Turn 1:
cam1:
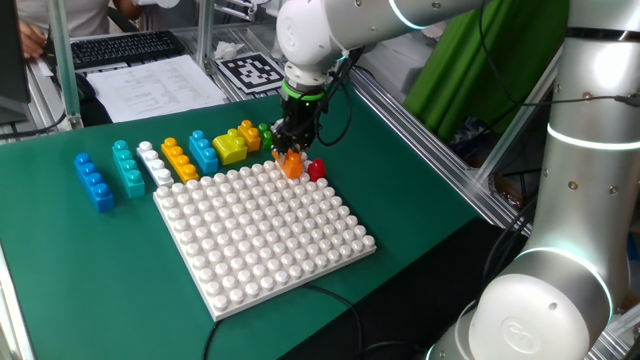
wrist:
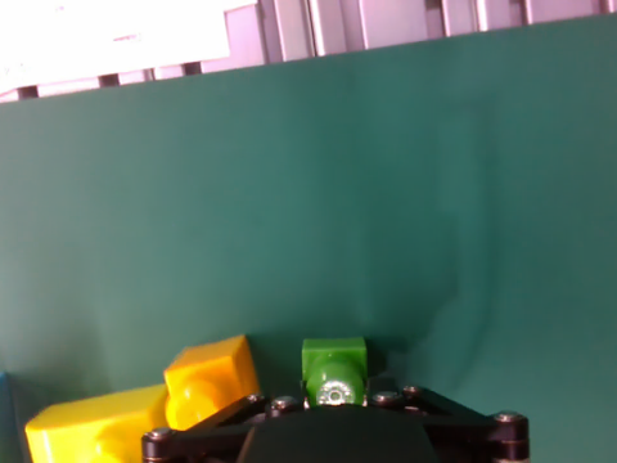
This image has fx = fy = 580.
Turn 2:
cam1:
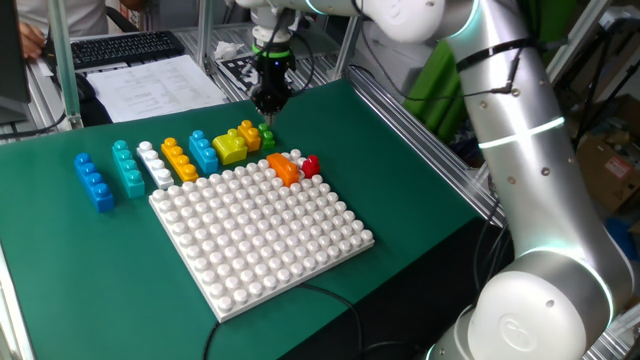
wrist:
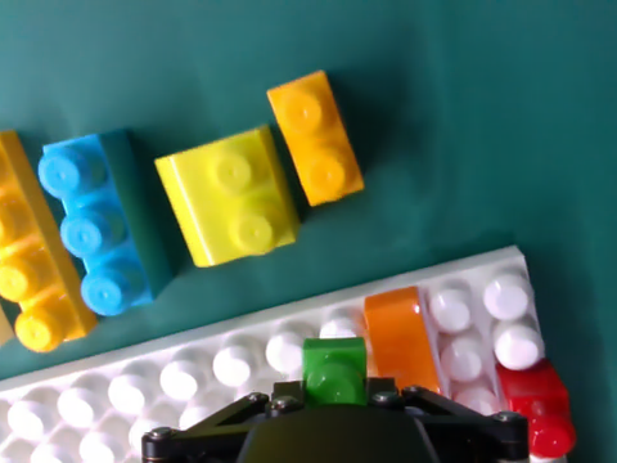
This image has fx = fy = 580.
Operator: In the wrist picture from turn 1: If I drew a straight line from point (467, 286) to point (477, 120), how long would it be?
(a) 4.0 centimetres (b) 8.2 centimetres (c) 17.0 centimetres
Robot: b
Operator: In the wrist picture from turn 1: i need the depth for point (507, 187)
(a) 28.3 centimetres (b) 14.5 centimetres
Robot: a
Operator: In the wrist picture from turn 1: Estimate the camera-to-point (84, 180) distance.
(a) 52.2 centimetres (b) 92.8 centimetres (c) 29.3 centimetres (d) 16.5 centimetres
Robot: c
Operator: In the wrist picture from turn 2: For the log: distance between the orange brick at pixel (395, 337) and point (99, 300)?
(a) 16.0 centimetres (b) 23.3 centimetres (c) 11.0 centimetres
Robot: a
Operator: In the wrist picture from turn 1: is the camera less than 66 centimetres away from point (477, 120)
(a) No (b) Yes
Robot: b
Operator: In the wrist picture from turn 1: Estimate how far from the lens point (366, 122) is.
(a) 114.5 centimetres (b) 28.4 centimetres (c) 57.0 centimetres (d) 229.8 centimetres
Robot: b
